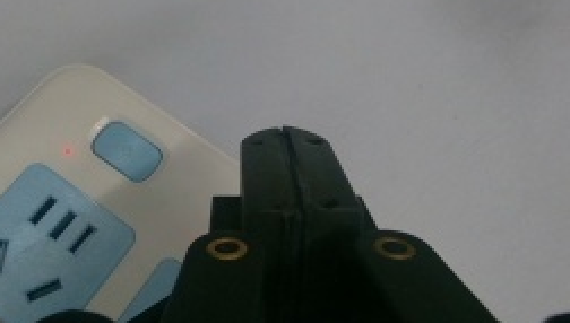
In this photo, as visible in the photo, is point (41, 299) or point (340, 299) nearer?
point (340, 299)

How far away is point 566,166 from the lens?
195mm

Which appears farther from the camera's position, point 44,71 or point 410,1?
point 410,1

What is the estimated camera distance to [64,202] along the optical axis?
11.8 cm

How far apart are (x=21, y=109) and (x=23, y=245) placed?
3.7cm

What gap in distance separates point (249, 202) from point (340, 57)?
119 mm

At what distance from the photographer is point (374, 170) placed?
0.575 ft

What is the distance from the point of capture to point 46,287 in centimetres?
11.1

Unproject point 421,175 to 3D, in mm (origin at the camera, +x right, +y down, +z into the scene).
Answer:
(48, 5, 179)

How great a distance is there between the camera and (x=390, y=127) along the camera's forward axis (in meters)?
0.183

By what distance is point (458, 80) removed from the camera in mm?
198

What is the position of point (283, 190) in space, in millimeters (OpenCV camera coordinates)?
(0, 5, 87)

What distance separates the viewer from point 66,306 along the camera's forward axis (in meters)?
0.111

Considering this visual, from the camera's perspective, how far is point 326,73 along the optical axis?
18.5 cm

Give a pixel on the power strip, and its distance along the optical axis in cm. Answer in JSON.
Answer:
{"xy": [62, 215], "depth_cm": 11.7}

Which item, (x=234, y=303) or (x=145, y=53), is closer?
(x=234, y=303)

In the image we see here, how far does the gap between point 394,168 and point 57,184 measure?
0.367 ft

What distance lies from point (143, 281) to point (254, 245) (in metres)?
0.055
